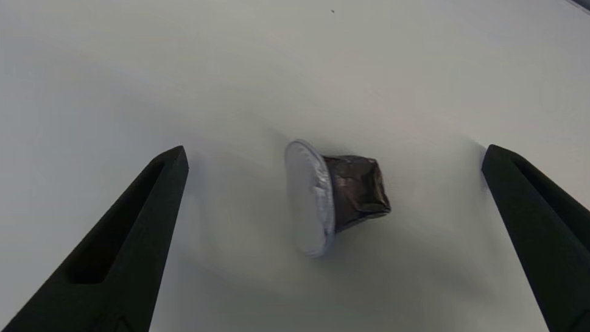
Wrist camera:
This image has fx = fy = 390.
<question>Would the surface at (467,41) be more than 300 mm from the camera in this shot?</question>
<answer>Nope</answer>
<question>depth of the surface at (69,24)</question>
<answer>156 mm</answer>
<question>How far back from the lens is the surface at (435,302)?</question>
<answer>133 mm</answer>
<question>depth from camera for the surface at (491,139)</question>
<answer>137 mm</answer>
<question>From this vantage point, how far off is the surface at (517,102)?</question>
<answer>137 mm</answer>
<question>Camera distance of the surface at (402,88)?</question>
<answer>141 mm</answer>
